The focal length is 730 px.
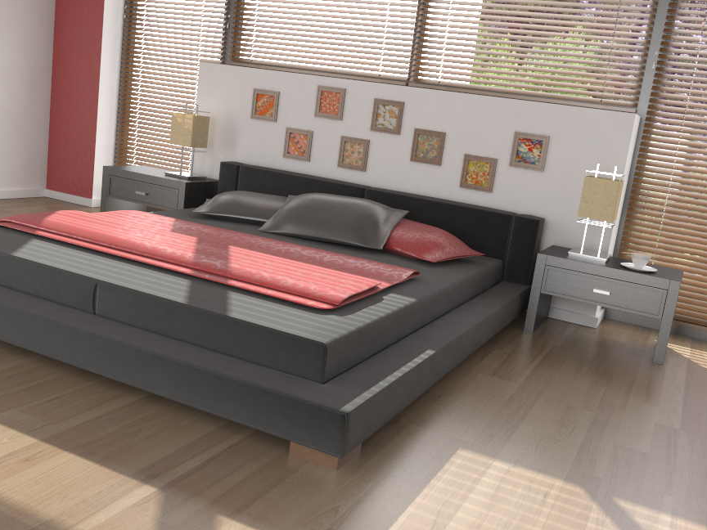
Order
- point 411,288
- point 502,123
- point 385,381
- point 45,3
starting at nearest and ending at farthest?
point 385,381 → point 411,288 → point 502,123 → point 45,3

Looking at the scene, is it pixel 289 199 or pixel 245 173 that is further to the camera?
pixel 245 173

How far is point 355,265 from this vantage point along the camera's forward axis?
3.22m

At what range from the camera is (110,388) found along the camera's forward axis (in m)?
2.45

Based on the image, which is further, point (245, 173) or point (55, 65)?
point (55, 65)

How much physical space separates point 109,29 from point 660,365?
4547 millimetres

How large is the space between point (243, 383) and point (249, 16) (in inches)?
147

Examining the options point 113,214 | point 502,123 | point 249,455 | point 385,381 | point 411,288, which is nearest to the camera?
point 249,455

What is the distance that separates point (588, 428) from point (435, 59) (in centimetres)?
274

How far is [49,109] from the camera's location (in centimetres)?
583

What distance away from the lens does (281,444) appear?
2199mm

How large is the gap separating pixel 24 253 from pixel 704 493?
2.53 m

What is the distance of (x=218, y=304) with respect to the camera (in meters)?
2.47

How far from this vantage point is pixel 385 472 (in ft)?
6.91

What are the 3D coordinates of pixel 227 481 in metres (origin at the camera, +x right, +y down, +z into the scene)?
(-0.34, 0.58, 1.95)

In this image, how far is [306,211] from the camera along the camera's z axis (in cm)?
390

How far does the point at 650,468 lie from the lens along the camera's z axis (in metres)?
2.35

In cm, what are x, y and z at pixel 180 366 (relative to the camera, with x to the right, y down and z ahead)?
(-53, 31, 226)

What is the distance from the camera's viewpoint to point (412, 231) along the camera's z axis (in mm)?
3797

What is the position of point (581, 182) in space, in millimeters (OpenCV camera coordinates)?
(1272, -459, 4005)

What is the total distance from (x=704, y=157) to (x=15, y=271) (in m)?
3.49

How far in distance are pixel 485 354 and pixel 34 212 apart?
3.56 meters

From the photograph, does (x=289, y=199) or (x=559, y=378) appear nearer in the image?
(x=559, y=378)
